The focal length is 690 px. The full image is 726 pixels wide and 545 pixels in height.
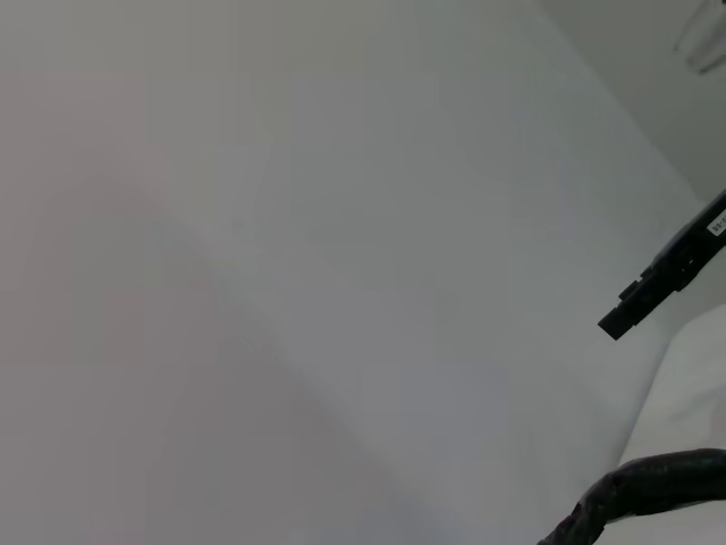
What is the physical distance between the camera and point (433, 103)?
0.648 m

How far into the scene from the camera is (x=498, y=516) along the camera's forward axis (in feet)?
1.586

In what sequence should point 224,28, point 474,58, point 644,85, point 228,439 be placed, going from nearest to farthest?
point 228,439, point 224,28, point 474,58, point 644,85

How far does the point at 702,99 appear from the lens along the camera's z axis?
0.898m

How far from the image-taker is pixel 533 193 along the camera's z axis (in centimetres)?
70.1

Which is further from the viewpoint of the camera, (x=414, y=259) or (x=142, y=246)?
(x=414, y=259)

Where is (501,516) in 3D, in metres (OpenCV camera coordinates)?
(0.102, 0.168, 0.486)

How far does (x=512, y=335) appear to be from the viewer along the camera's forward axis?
22.88 inches

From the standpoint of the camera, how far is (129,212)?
40.8 centimetres

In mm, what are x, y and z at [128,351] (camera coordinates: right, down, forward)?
(-122, 41, 373)

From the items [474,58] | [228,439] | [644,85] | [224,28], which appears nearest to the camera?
[228,439]

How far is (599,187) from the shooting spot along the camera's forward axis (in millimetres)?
799

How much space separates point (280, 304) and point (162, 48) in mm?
193

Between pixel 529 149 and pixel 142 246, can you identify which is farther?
pixel 529 149

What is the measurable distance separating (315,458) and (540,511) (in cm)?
19.8

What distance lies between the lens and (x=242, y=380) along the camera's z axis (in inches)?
15.99

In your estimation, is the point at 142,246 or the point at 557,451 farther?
the point at 557,451

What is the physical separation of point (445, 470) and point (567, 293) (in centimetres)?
26.8

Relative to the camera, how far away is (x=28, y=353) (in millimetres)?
341

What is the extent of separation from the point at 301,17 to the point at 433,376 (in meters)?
0.310

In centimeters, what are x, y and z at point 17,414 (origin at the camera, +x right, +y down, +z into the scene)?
(-15.8, 6.5, 32.7)

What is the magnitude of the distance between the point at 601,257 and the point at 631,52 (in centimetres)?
32.8

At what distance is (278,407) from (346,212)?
16.8cm
